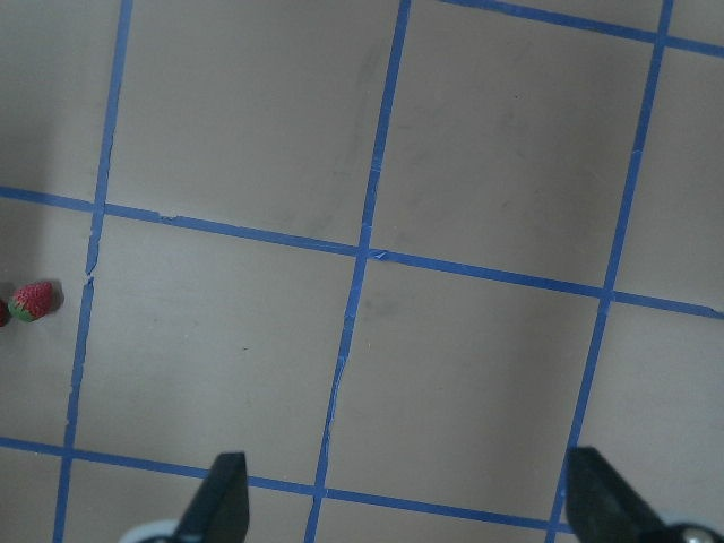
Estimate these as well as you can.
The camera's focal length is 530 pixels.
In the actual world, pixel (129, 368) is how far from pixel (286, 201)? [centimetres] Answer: 21.4
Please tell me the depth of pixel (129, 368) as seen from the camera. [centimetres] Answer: 49.0
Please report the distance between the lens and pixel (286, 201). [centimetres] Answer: 48.3
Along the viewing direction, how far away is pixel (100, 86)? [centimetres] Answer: 46.9
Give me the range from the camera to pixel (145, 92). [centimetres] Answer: 47.1
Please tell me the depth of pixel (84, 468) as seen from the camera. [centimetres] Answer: 49.6
